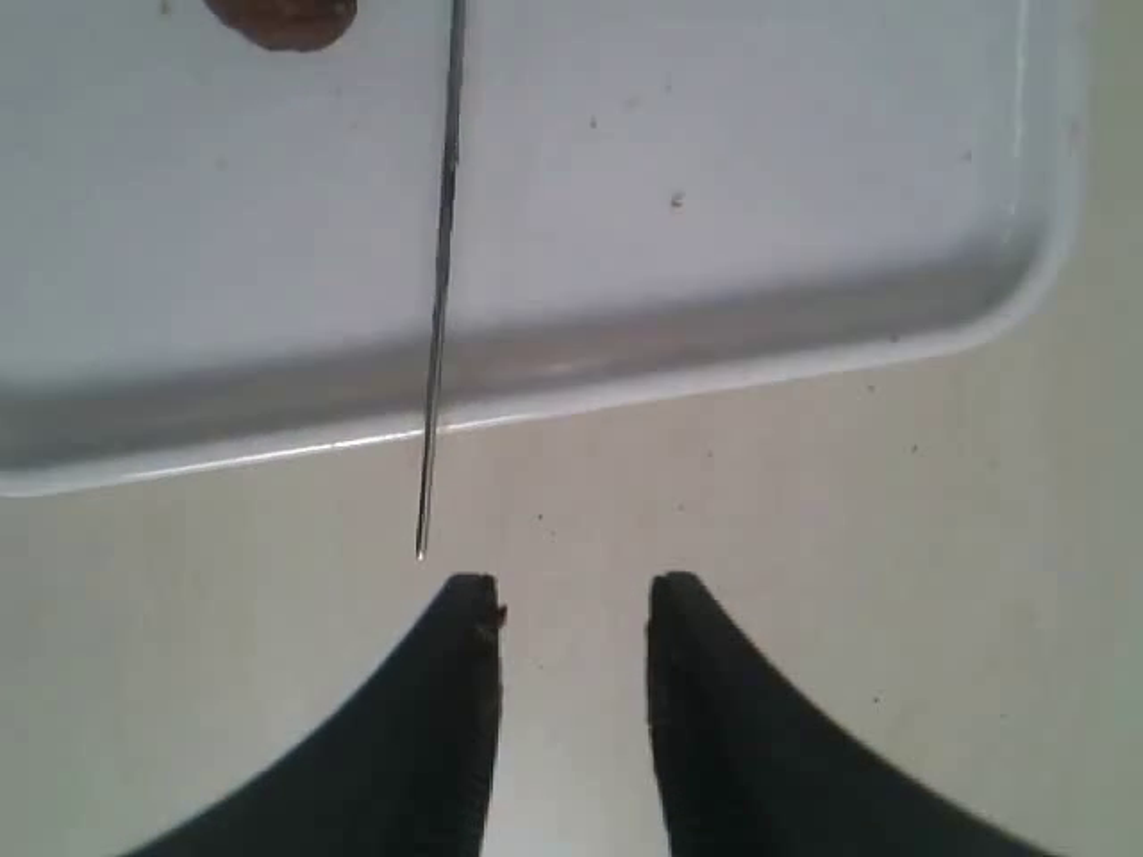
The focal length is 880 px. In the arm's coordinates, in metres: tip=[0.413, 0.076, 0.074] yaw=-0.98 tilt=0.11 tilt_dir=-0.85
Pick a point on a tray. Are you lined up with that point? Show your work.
Tray: pixel (720, 191)
Going straight down, the gripper lands at: (530, 415)
Error right in the image: about 0.041 m
Error up in the image: about 0.050 m
Image right, in the arm's axes = (cos(yaw), sin(yaw)) = (cos(-0.98), sin(-0.98)) = (0.557, -0.830)
Image up, in the arm's axes = (-sin(yaw), cos(yaw)) = (0.830, 0.557)
Move = error right * image right + error up * image up = 0.041 * (0.557, -0.830) + 0.050 * (0.830, 0.557) = (0.064, -0.006) m
New position = tip + move = (0.413, 0.076) + (0.064, -0.006) = (0.477, 0.070) m
Distance to move = sqrt(0.064^2 + (-0.006)^2) = 0.064 m
Lined up (within 0.02 m)? 0.064 >= 0.02, so no
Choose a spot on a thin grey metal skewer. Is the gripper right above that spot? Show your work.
Thin grey metal skewer: pixel (434, 420)
Going straight down, the gripper lands at: (530, 415)
Error right in the image: about -0.021 m
Error up in the image: about 0.000 m
Image right, in the arm's axes = (cos(yaw), sin(yaw)) = (cos(-0.98), sin(-0.98)) = (0.557, -0.830)
Image up, in the arm's axes = (-sin(yaw), cos(yaw)) = (0.830, 0.557)
Move = error right * image right + error up * image up = -0.021 * (0.557, -0.830) + 0.000 * (0.830, 0.557) = (-0.012, 0.017) m
New position = tip + move = (0.413, 0.076) + (-0.012, 0.017) = (0.401, 0.093) m
Distance to move = sqrt((-0.012)^2 + 0.017^2) = 0.021 m
Lined up (within 0.02 m)? 0.021 >= 0.02, so no
